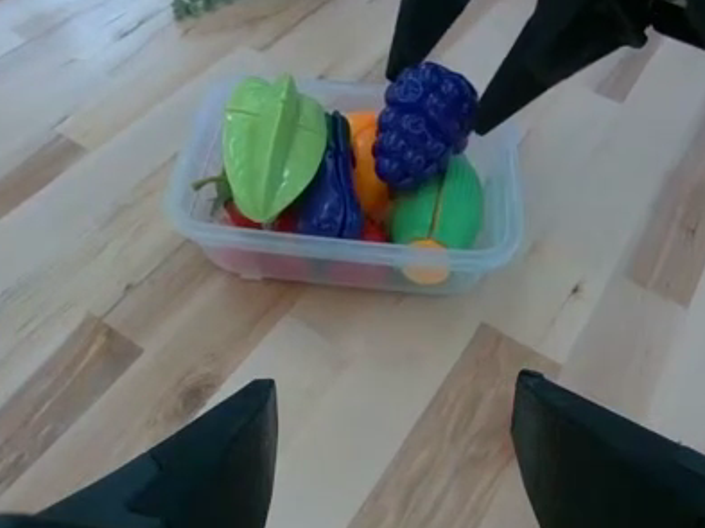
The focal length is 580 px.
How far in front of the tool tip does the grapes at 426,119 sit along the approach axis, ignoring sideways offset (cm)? ~19.3 cm
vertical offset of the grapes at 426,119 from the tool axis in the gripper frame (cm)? up: 4.2 cm
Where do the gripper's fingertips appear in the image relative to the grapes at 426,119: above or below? below
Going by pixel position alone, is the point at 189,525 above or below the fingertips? below
